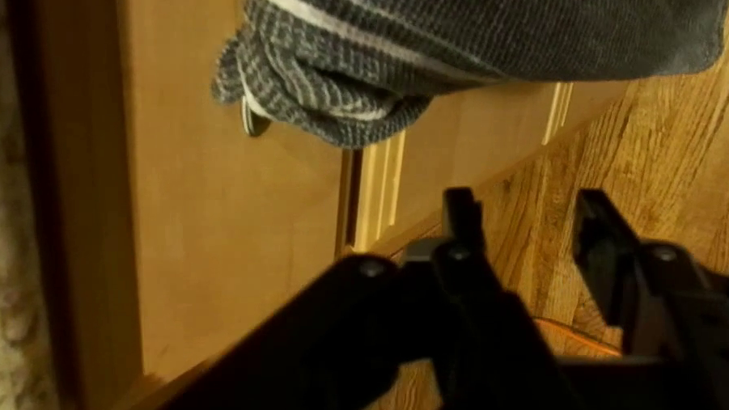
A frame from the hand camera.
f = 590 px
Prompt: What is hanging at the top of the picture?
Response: It is a cloth that looks like a towel.

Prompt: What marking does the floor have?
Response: The floor has a visible wood grain.

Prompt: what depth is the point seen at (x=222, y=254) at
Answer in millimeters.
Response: Approx. 237 mm.

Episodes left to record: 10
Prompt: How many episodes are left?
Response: 10 episodes

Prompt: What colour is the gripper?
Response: The gripper is black.

